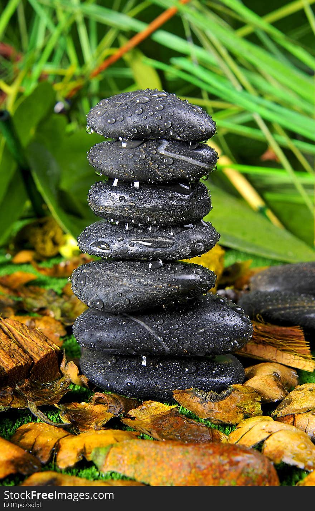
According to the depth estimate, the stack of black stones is 12.4 inches from the camera.
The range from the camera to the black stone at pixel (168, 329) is 12.6 inches.
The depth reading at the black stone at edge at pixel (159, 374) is 12.7 inches.
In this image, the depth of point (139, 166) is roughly 12.2 inches.
